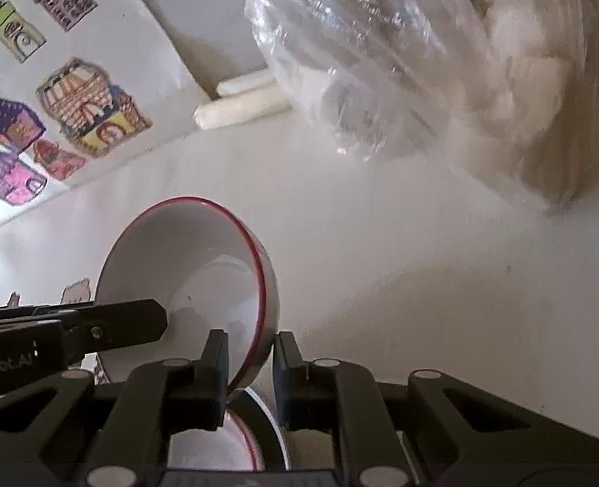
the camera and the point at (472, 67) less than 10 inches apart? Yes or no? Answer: Yes.
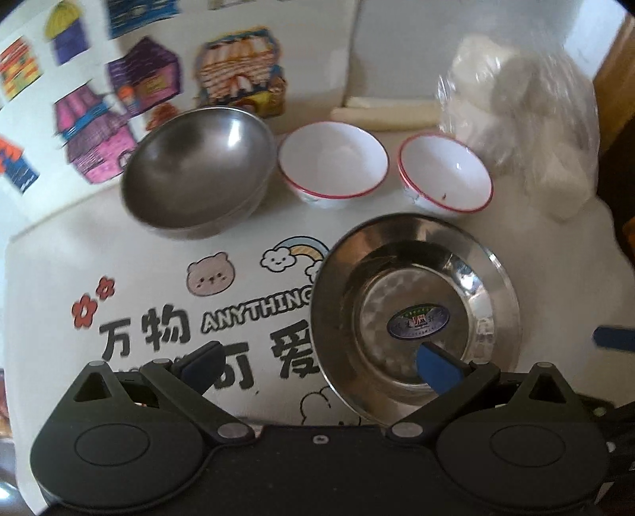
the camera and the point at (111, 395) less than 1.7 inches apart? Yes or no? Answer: No.
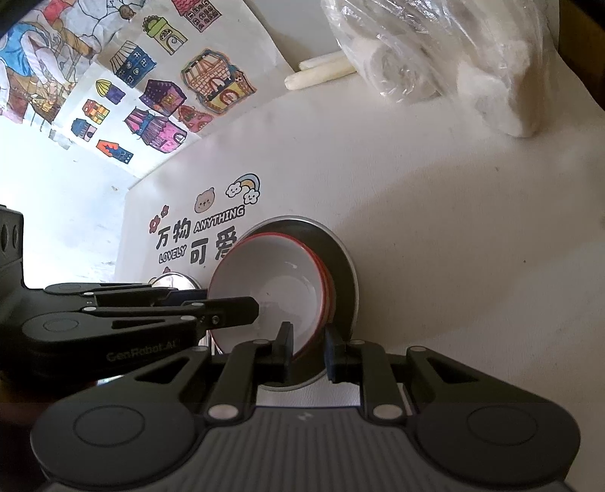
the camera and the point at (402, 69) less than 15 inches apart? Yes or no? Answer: Yes.
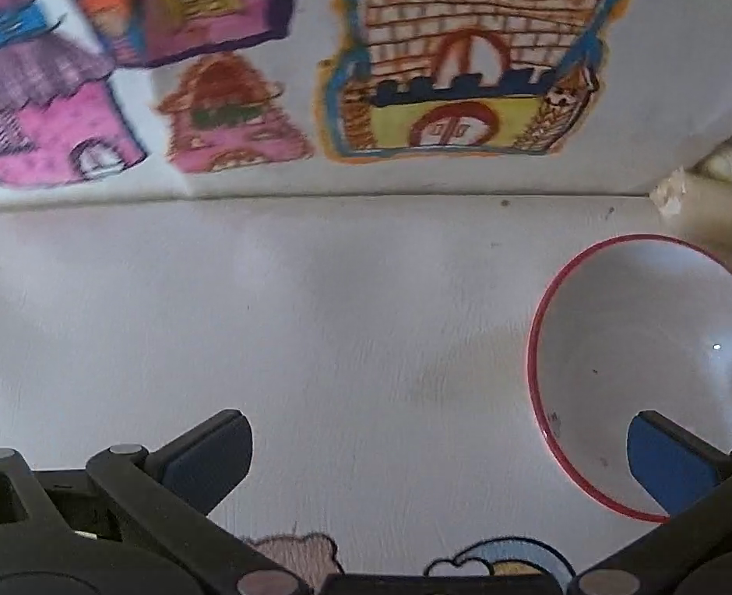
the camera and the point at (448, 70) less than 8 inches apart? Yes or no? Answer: Yes.
